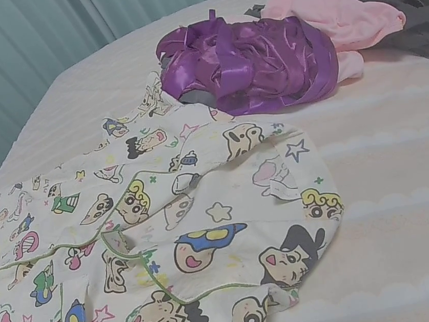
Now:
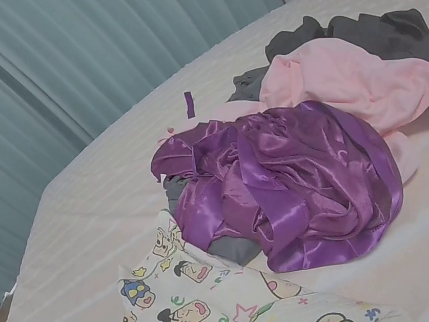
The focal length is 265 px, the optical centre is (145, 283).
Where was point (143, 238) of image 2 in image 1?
[135, 100]
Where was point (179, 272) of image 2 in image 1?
[152, 113]
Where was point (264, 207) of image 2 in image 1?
[222, 65]
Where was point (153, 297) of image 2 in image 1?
[127, 130]
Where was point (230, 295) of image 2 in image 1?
[181, 119]
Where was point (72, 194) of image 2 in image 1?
[83, 77]
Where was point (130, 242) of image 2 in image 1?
[122, 104]
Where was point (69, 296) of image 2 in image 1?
[59, 143]
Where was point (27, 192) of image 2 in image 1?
[40, 79]
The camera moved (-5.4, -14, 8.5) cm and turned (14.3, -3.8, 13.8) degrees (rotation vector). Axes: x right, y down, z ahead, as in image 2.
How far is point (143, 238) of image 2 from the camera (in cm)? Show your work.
Match in image 1: (135, 100)
Lens distortion: too large to triangulate
Estimated depth ≈ 43.0 cm
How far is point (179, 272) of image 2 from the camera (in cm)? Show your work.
Match in image 1: (152, 113)
Lens distortion: too large to triangulate
Estimated depth ≈ 31.3 cm
